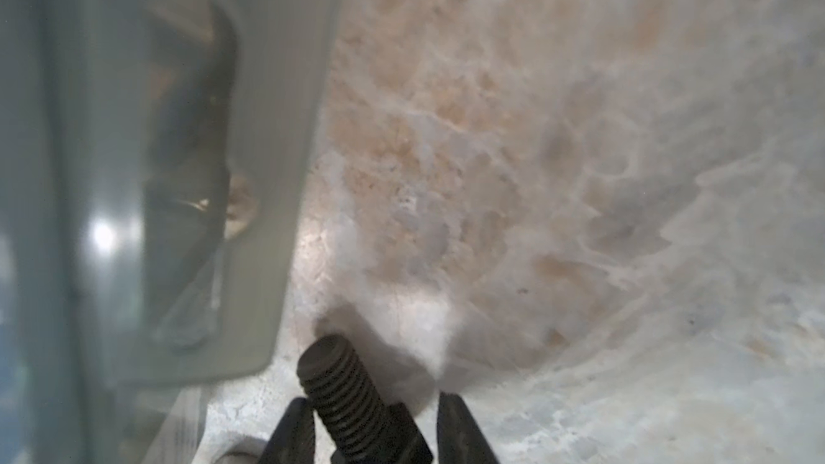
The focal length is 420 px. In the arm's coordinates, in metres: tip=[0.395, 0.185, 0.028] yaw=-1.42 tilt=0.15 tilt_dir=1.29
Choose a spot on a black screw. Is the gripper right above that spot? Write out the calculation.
Black screw: pixel (335, 379)
Where the gripper would land: (369, 422)
Error right in the image ≈ -0.007 m
Error up in the image ≈ 0.012 m
Image right, in the arm's axes = (cos(yaw), sin(yaw)) = (cos(-1.42), sin(-1.42)) = (0.150, -0.989)
Image up, in the arm's axes = (-sin(yaw), cos(yaw)) = (0.989, 0.150)
Move = error right × image right + error up × image up = -0.007 × (0.150, -0.989) + 0.012 × (0.989, 0.150) = (0.011, 0.009) m
Target = tip + move = (0.395, 0.185) + (0.011, 0.009) = (0.406, 0.194) m
Length of the move = √(0.011² + 0.009²) = 0.014 m
Lined up (within 0.02 m)? 0.014 < 0.02, so yes
